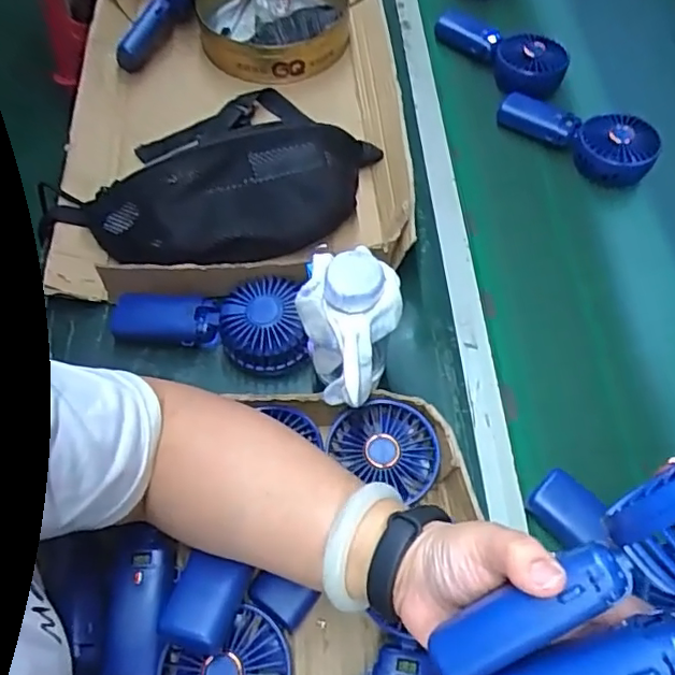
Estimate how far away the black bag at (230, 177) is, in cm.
60.1
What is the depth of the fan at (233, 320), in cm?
55.2
